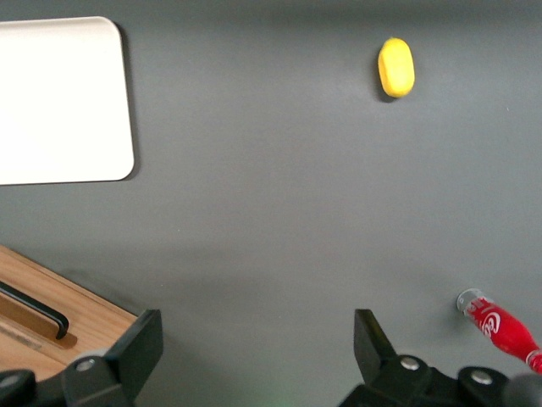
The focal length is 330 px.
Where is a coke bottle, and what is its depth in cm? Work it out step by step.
Pixel: (500, 326)
Opposite edges: (493, 343), (513, 316)
Span in pixels = sqrt((513 - 493)**2 + (343 - 316)**2) = 34 px
Actual span ~ 5.0 cm
Depth = focal length * actual span / span in pixels = 330 * 5.0 / 34 = 48.5 cm
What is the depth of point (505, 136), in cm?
53.1
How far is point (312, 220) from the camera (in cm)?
56.3
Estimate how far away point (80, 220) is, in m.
0.578
